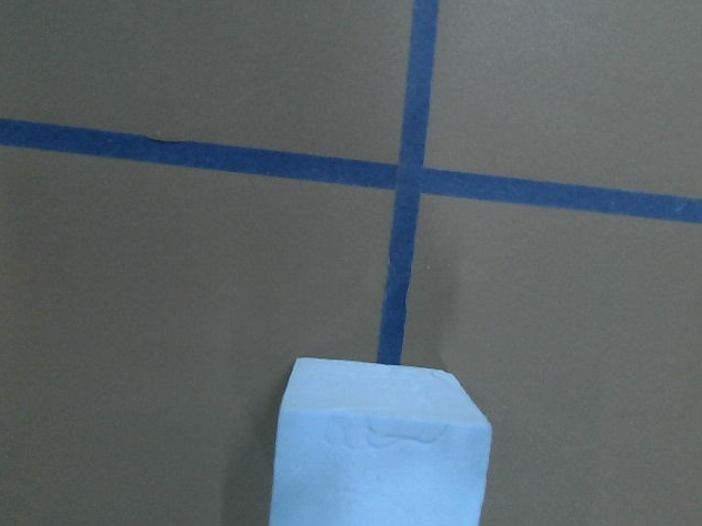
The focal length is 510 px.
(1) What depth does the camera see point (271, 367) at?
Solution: roughly 8.0 in
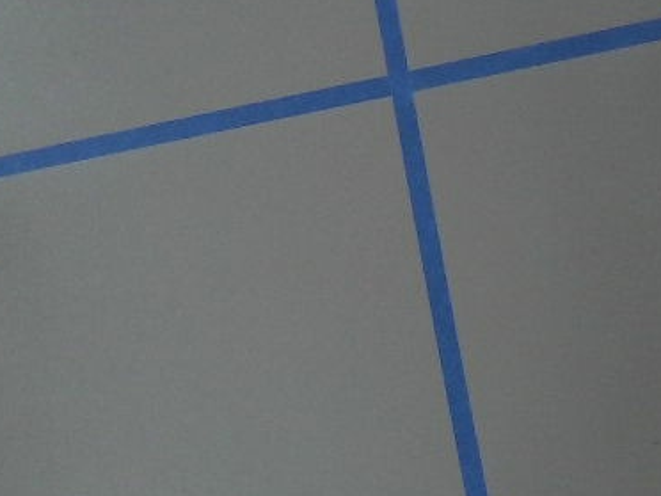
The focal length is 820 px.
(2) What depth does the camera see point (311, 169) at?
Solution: roughly 15.4 in
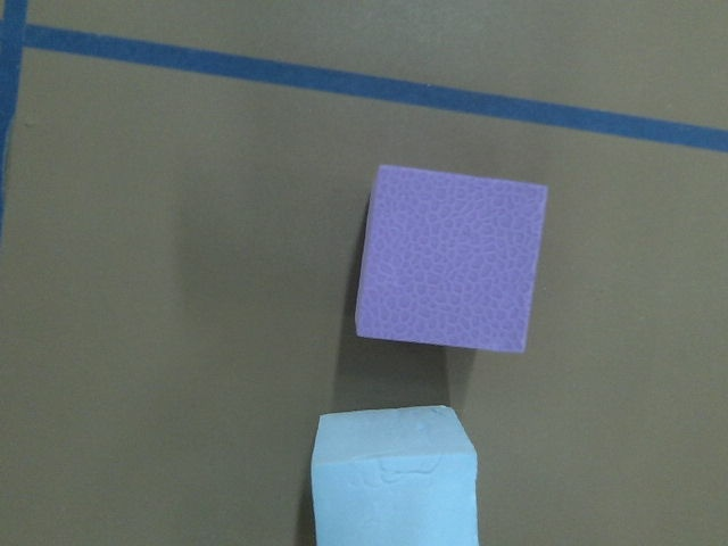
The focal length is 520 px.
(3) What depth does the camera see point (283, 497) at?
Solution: roughly 9.8 in
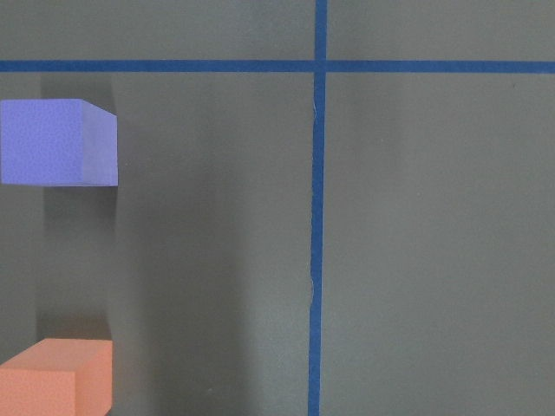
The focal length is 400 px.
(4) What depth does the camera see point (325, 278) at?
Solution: roughly 13.7 in
